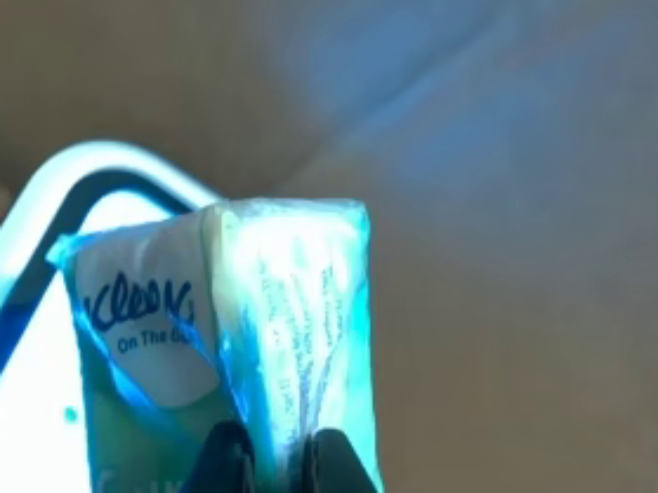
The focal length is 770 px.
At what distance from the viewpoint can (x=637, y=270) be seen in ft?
0.642

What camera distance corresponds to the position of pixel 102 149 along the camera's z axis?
160 millimetres

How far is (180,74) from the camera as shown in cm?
21.1

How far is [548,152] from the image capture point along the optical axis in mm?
186

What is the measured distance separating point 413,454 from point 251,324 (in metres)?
0.184

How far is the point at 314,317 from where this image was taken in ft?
0.321

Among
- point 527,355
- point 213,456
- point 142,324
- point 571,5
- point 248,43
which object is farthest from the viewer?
point 527,355

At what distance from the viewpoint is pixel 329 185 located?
0.214 m

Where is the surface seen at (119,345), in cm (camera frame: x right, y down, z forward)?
(-3.0, 1.4, 10.8)

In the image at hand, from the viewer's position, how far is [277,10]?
0.190 metres

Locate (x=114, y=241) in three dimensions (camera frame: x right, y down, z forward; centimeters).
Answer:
(-3.0, -0.1, 10.7)

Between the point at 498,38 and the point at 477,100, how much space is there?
0.64 inches

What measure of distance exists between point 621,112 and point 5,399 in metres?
0.143

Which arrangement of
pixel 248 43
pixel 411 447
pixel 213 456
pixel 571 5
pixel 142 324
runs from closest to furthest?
1. pixel 213 456
2. pixel 142 324
3. pixel 571 5
4. pixel 248 43
5. pixel 411 447

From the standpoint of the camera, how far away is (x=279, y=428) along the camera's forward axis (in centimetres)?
8.9

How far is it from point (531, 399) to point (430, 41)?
112 mm

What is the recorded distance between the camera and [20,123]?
24.5 cm

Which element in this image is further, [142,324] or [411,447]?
[411,447]

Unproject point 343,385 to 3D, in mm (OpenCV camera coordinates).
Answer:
(2, 17, 98)

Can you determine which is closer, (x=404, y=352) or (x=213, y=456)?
(x=213, y=456)

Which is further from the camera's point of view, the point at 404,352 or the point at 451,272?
the point at 404,352

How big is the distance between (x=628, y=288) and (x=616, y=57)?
6.2 centimetres

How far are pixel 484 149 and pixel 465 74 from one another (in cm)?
2.0
